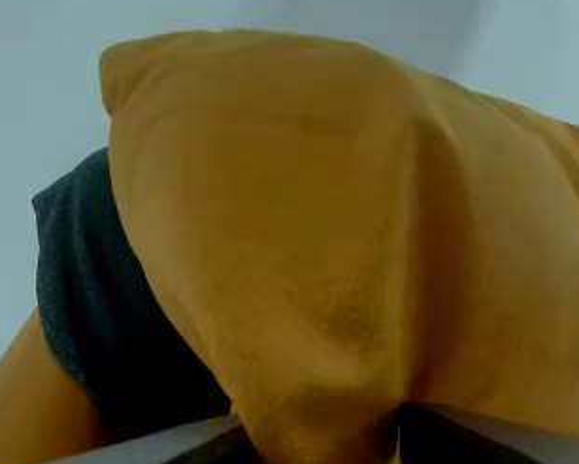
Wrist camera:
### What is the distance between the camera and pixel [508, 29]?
0.236 m

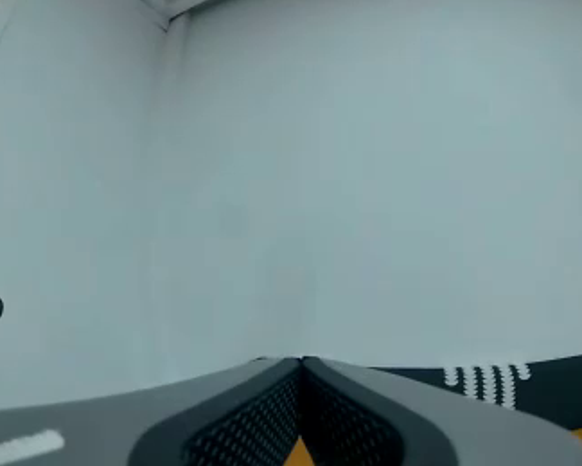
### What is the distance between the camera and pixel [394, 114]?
0.985 m

